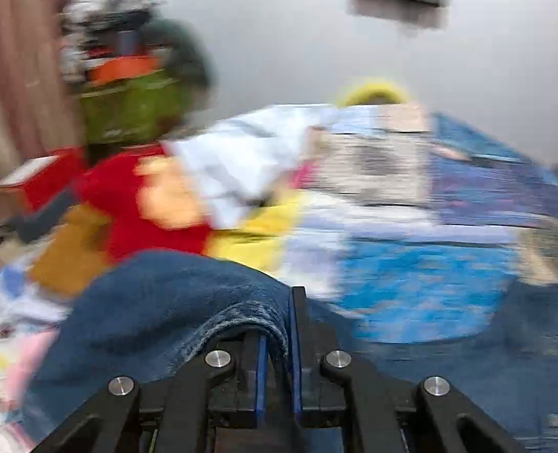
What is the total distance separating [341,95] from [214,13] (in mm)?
780

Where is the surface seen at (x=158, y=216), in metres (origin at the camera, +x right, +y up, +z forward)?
(-0.181, 0.015, 0.451)

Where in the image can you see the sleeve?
(176,298)

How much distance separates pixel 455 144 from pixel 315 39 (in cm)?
97.0

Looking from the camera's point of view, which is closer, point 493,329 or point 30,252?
point 493,329

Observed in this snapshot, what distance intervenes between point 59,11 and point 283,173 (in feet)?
5.556

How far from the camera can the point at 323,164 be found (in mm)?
607

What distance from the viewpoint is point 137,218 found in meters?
0.437

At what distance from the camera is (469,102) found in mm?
1249

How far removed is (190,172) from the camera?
51.4 centimetres

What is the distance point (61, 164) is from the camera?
78.6 cm

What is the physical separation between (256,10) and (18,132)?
1323mm

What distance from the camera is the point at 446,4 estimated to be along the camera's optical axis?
1.003m

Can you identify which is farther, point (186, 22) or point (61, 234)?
point (186, 22)

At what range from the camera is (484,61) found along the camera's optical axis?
3.612 feet

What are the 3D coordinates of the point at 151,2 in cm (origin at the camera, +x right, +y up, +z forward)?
(-64.3, 111.8, 118.5)

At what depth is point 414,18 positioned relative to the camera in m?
1.100

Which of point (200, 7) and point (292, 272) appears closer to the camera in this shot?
point (292, 272)
